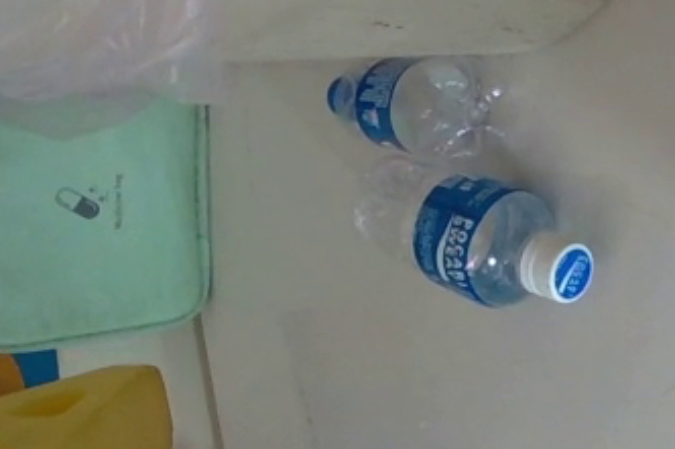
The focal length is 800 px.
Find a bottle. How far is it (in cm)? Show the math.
Location: (476, 234)
Edge pixels: (454, 292), (495, 179)
Size in the image = √((495 - 454)² + (292 - 179)²) = 120 px
Physical size ≈ 6.0 cm
Distance from the camera = focal length × physical size / size in the image = 800 × 6.0 / 120 = 40.0 cm
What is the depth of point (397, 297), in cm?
54.9
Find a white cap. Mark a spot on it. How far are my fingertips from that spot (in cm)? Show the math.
Where the fingertips would meet: at (469, 407), depth ≈ 9.4 cm
White cap: at (554, 263), depth ≈ 36.9 cm
Forward = object depth - fingertip depth = 36.9 - 9.4 = 27.5 cm
Right of the fingertips ≈ 4.3 cm
Down from the fingertips ≈ 3.1 cm
Total distance = √(forward² + right² + down²) = √(27.5² + 4.3² + 3.1²) = 28.0 cm
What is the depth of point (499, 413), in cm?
46.7
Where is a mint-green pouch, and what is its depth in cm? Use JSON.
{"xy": [76, 238], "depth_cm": 73.1}
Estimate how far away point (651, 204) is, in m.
0.38
